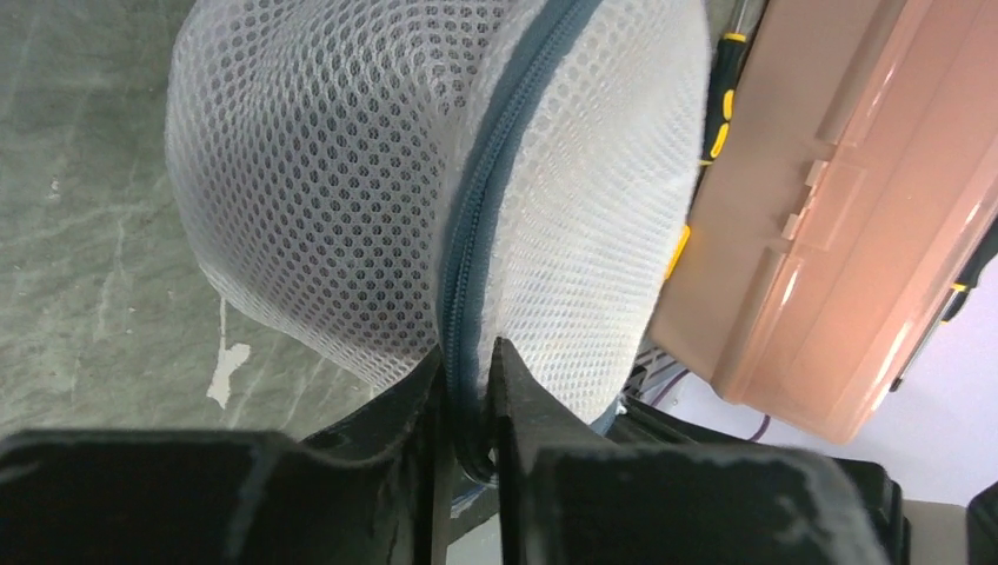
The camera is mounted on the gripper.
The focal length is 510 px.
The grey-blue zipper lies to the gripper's right.
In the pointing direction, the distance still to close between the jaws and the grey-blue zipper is 2.2 centimetres.
